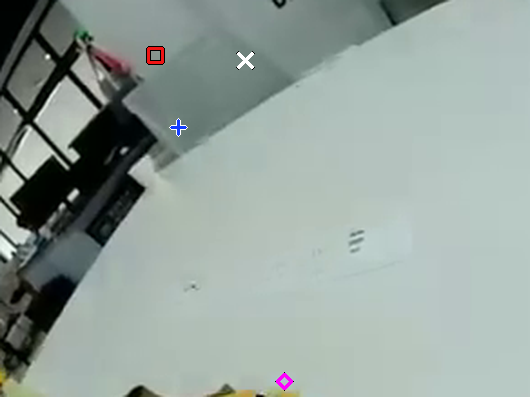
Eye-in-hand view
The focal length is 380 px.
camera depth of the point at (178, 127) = 1098 millimetres
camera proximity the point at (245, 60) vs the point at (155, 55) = The point at (245, 60)
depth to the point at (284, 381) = 233 millimetres
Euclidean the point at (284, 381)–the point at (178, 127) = 963 millimetres
